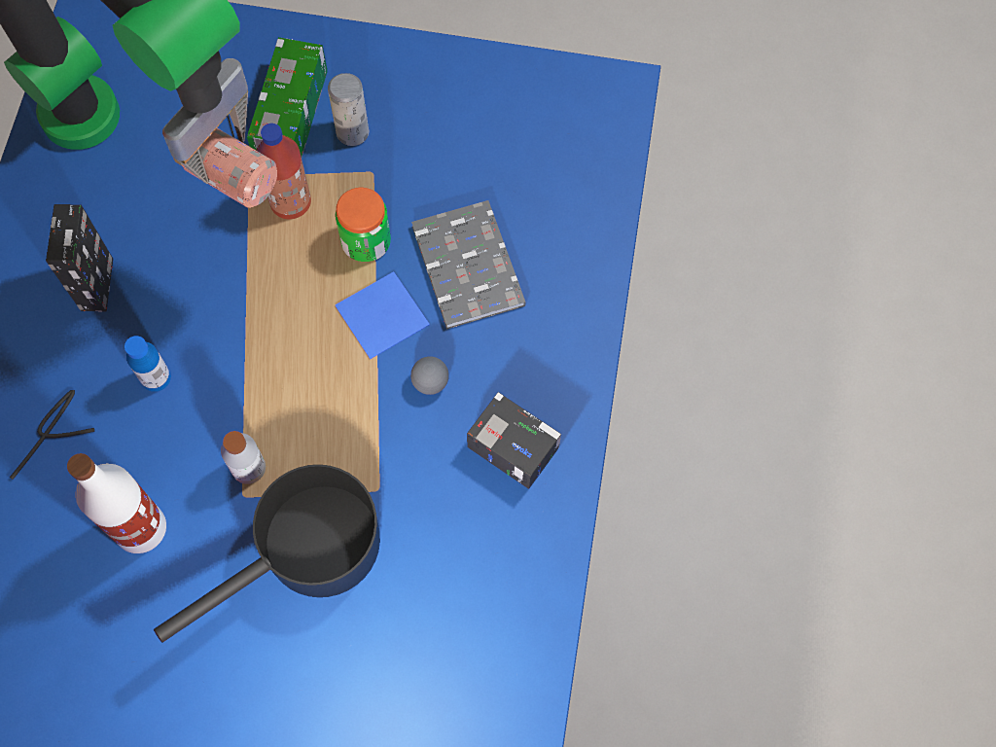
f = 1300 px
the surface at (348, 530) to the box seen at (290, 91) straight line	0.7 m
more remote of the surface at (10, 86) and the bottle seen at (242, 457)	The surface at (10, 86)
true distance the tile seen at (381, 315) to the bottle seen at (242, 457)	0.3 m
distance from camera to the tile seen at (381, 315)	2.0 m
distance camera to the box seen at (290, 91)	2.1 m
